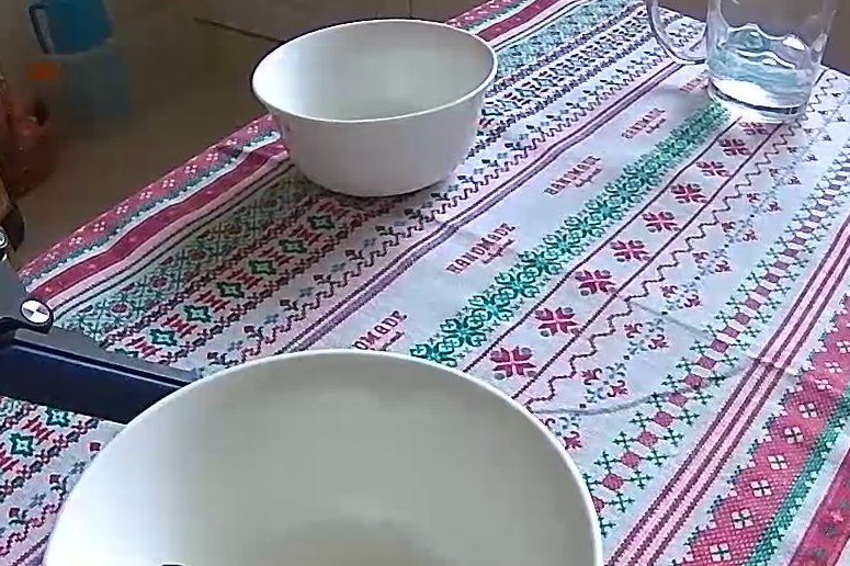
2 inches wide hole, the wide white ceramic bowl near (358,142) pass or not no
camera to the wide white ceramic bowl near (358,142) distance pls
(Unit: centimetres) Roughly 32.4 centimetres.
